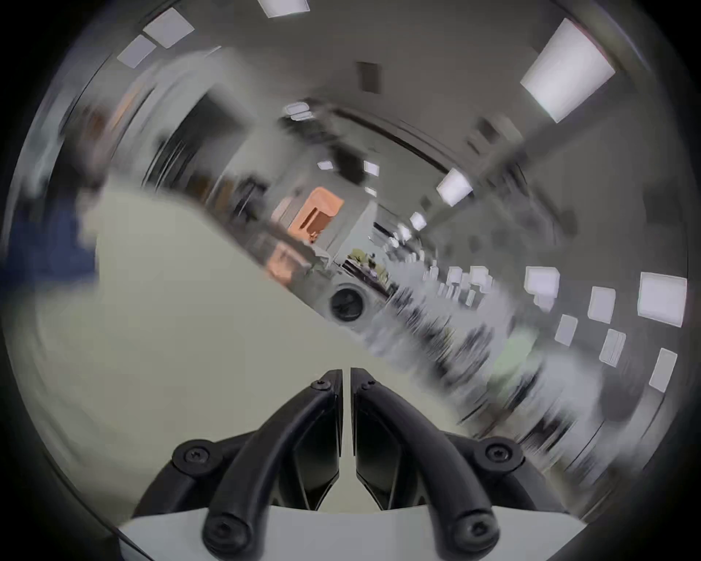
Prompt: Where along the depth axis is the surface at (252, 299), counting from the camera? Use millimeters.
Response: The depth is 619 millimeters.

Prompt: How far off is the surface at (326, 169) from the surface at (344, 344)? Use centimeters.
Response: Just about 527.1 centimeters.

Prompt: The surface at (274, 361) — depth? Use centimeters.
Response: The camera is 45.0 centimeters from the surface at (274, 361).

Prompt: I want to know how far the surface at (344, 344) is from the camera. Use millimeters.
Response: 906 millimeters or so.

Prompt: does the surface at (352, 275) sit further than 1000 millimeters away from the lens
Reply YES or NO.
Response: YES

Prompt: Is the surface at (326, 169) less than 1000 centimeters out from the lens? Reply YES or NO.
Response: YES

